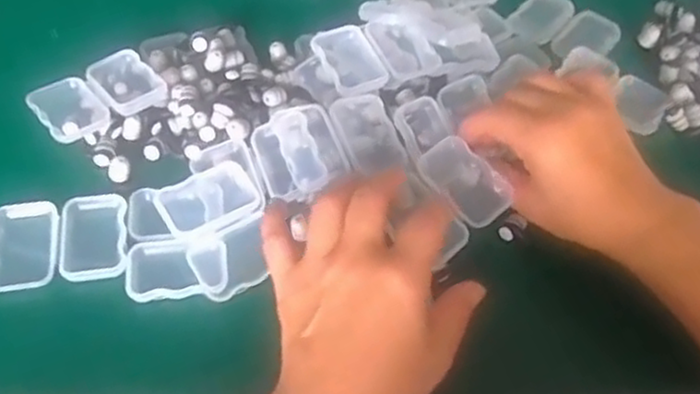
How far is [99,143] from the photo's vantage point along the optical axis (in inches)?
18.14

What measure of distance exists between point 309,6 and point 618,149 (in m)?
0.298

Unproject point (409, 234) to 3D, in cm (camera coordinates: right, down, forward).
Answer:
(2.9, 1.9, 36.2)

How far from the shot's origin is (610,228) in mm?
387

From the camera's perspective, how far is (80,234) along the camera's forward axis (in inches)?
16.72

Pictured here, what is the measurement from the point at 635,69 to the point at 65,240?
42.2 centimetres

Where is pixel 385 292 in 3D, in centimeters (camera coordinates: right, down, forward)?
(1.7, 4.4, 33.6)

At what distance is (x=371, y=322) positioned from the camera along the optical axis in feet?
1.091

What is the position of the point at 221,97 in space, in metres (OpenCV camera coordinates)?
(-0.084, -0.065, 0.474)

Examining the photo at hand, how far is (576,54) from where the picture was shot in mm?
543

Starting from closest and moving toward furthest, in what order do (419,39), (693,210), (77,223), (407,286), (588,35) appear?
1. (407,286)
2. (693,210)
3. (77,223)
4. (419,39)
5. (588,35)

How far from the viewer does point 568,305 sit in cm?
43.4

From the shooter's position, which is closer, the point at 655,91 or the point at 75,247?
the point at 75,247

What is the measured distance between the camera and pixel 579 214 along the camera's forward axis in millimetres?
395

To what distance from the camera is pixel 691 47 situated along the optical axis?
21.77 inches

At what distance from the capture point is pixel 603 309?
0.433m

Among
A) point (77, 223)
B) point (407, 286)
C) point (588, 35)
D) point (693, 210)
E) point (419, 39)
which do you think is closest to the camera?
point (407, 286)

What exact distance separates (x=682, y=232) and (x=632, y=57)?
0.747 ft

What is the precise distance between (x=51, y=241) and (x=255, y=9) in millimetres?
280

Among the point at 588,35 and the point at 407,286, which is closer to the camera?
the point at 407,286

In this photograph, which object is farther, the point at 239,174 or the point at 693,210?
the point at 239,174

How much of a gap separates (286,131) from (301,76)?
0.219 ft

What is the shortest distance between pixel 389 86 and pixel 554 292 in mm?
171
